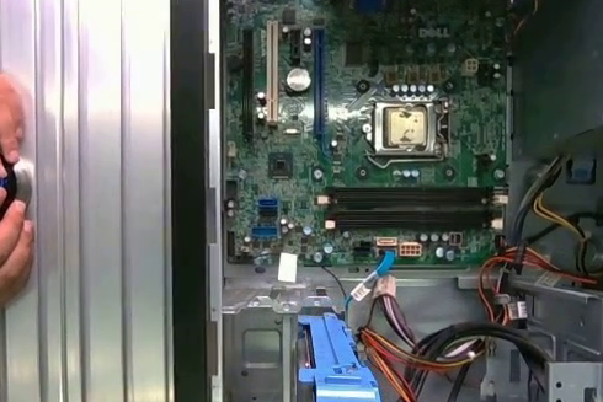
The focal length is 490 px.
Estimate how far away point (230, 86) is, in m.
0.43
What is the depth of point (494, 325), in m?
0.37
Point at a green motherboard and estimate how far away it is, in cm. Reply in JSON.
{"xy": [364, 117], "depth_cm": 42.5}
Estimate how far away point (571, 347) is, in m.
0.32
